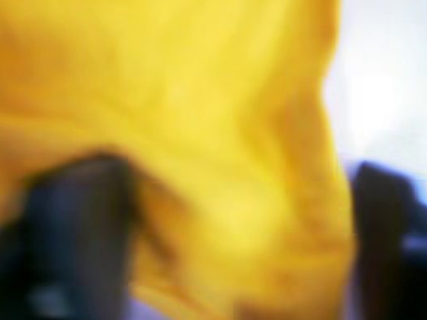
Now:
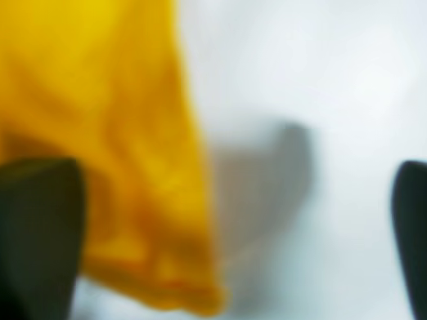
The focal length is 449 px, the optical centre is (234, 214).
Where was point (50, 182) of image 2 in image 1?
on the gripper
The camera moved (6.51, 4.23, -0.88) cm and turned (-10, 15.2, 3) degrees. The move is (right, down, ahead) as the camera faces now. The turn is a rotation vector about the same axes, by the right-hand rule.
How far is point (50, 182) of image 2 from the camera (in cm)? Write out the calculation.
Match in image 1: it moves with the camera, so can't triangulate
Estimated depth ≈ 8.4 cm
